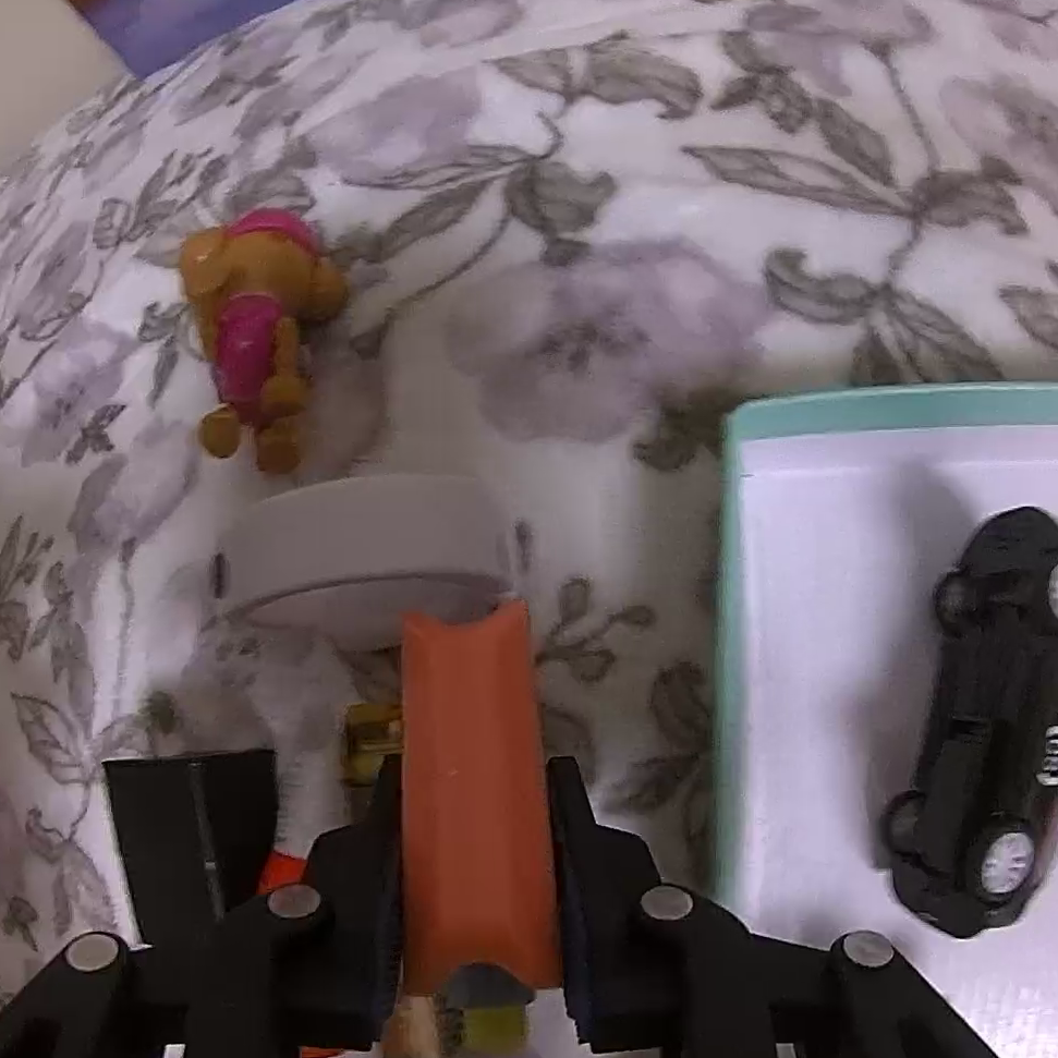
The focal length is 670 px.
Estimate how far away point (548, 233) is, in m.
0.159
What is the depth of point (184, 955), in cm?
7.1
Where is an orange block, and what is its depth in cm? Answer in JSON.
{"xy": [479, 861], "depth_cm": 8.4}
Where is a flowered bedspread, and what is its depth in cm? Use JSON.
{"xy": [619, 178], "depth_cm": 15.4}
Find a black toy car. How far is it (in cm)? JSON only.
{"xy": [976, 827], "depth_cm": 8.0}
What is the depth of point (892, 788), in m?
0.110
